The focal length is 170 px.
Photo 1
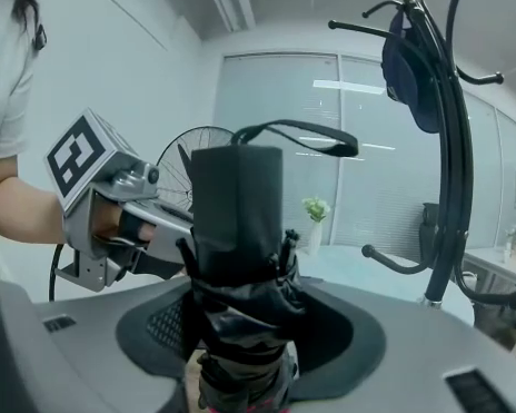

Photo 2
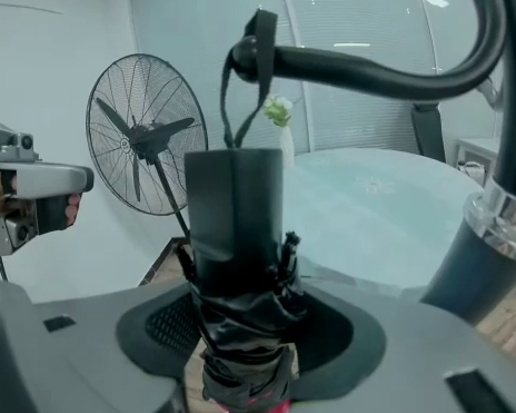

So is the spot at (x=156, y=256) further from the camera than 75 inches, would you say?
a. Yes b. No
b.
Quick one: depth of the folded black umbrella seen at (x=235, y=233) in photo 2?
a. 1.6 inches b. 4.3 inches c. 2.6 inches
c.
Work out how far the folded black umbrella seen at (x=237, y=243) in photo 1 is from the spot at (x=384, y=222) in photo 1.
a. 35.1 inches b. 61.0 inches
b.
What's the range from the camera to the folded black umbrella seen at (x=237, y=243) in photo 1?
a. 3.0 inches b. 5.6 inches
a.
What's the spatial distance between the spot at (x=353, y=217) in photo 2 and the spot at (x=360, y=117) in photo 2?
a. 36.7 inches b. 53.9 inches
a.
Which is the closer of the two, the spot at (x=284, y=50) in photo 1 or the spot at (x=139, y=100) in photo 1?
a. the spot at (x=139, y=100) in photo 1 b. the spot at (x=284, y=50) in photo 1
a.
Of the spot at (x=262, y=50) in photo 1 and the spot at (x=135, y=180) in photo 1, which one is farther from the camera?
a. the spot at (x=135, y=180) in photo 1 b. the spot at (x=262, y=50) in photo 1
b.
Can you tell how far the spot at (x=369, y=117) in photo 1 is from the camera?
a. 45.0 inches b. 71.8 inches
a.
